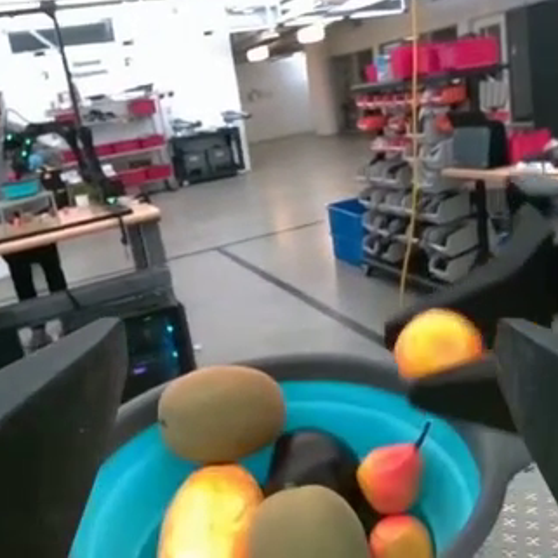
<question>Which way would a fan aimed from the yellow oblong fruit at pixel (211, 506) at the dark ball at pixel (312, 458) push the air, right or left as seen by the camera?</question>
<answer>Right</answer>
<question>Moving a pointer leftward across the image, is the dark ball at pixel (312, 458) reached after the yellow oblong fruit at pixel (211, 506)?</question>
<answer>No</answer>
